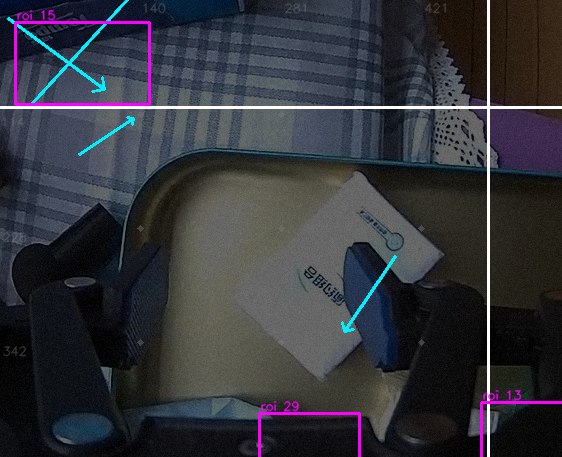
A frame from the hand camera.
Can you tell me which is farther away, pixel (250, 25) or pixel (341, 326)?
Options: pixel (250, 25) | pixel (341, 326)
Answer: pixel (250, 25)
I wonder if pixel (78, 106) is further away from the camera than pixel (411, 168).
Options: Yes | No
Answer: Yes
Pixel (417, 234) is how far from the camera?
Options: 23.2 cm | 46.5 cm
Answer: 23.2 cm
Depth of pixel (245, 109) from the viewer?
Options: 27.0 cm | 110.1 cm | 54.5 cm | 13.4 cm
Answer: 27.0 cm
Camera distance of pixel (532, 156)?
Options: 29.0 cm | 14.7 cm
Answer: 29.0 cm
